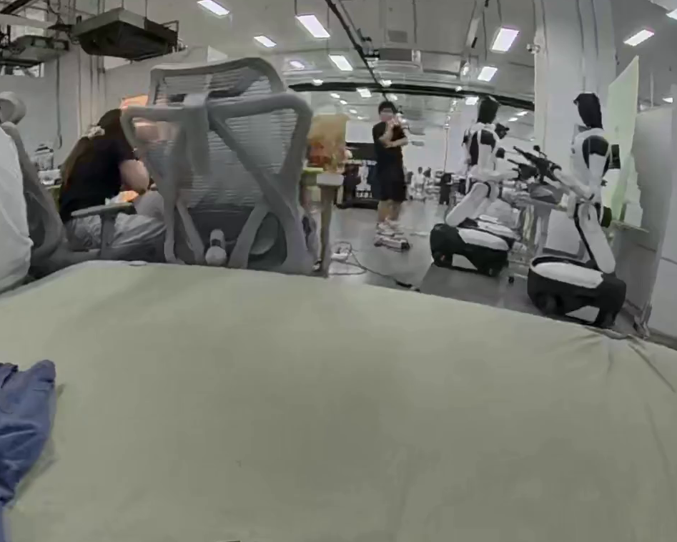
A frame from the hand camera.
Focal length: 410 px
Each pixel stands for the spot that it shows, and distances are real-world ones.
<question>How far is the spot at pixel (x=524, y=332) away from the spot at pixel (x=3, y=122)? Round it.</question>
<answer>177 cm</answer>
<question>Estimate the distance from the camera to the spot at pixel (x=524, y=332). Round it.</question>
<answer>79 cm</answer>
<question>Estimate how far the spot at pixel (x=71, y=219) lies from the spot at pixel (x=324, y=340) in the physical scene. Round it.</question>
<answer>135 cm</answer>
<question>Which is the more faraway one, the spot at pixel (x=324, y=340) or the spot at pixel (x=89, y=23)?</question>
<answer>the spot at pixel (x=89, y=23)</answer>
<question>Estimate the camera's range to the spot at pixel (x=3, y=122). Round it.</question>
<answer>113 cm</answer>
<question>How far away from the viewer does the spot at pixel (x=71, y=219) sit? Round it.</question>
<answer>142 cm</answer>
